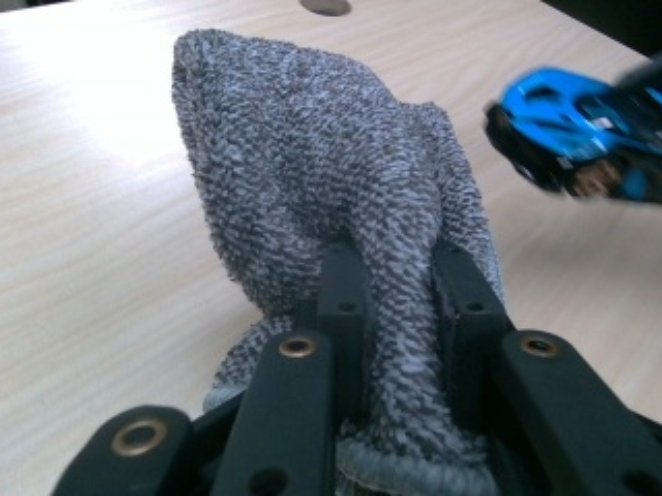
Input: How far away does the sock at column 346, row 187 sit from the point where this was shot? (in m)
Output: 0.10 metres
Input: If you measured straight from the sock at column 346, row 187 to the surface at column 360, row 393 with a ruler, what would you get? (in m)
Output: 0.05 metres
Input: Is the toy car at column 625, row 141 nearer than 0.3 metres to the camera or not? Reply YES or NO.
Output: YES
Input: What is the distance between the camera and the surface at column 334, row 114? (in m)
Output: 0.12 metres
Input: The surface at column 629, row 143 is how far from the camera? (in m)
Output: 0.17 metres
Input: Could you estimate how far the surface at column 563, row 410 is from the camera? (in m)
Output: 0.05 metres
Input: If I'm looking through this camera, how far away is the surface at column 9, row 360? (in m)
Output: 0.18 metres
